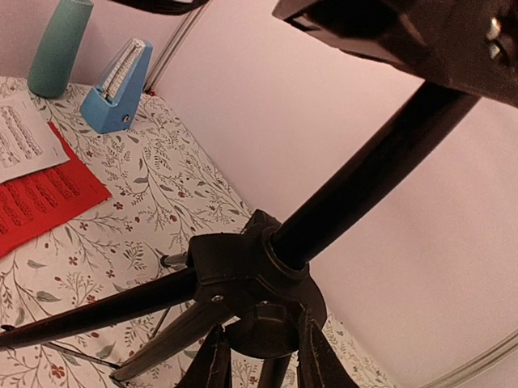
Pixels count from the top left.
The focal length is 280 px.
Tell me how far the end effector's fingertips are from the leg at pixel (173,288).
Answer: 3.7 cm
